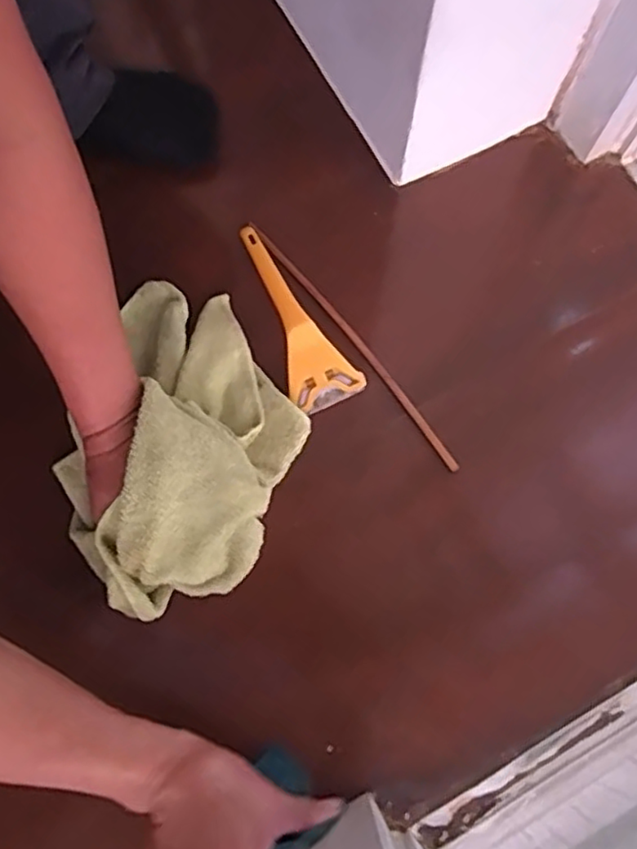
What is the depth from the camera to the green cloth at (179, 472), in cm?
45.0
